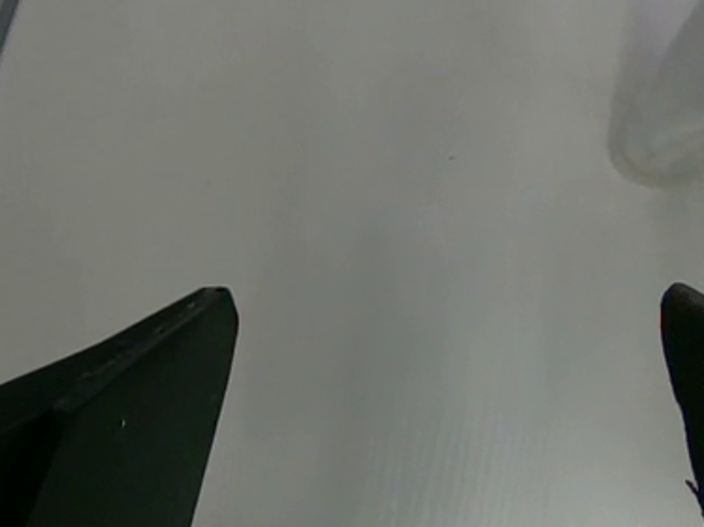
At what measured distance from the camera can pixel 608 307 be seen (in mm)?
395

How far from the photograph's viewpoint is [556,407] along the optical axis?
389 mm

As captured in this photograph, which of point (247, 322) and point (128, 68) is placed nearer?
point (247, 322)

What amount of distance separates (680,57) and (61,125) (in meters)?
0.337

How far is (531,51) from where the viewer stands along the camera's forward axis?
1.386ft

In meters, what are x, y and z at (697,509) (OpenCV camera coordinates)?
(0.181, 0.129, 0.376)

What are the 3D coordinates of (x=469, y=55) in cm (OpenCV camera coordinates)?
(7.0, -12.3, 42.5)

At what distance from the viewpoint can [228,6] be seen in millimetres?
440

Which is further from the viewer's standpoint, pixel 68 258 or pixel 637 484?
pixel 68 258

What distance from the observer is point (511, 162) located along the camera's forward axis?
412mm

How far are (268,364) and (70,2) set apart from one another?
9.69 inches

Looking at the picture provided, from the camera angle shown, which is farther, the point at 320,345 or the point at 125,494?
the point at 320,345

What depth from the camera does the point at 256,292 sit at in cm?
41.0

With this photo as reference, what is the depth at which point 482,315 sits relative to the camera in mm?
400

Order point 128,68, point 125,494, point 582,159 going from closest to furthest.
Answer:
point 125,494, point 582,159, point 128,68

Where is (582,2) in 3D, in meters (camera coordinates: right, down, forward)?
(0.140, -0.159, 0.426)

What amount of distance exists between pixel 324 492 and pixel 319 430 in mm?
31

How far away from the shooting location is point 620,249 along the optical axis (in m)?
0.400

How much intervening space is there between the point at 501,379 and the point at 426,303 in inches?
2.25

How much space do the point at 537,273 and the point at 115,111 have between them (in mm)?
257

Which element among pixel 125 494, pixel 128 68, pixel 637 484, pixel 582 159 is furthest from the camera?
pixel 128 68

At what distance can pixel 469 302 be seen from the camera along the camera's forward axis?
0.401m

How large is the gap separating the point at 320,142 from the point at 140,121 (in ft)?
0.342
